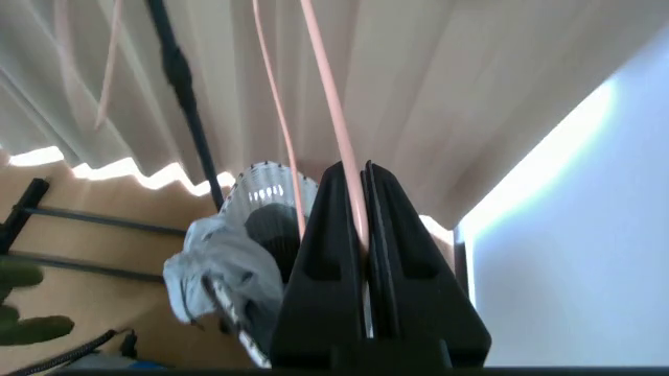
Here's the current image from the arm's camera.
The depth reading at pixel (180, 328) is 929 millimetres.
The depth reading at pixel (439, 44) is 700 millimetres.
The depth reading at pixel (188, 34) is 683 millimetres.
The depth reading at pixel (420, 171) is 1100 millimetres.
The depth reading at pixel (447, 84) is 796 millimetres.
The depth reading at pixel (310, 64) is 749 millimetres.
